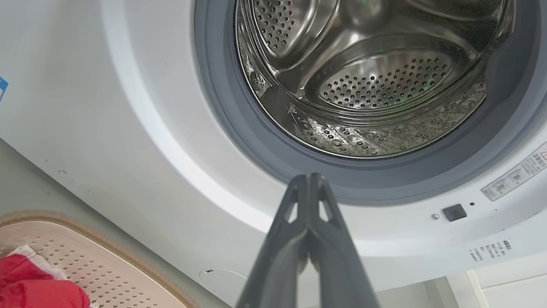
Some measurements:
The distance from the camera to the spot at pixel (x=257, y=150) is 36 centimetres.
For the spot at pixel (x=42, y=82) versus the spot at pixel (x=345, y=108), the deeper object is the spot at pixel (x=345, y=108).
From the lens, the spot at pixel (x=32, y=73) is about 36 centimetres away.
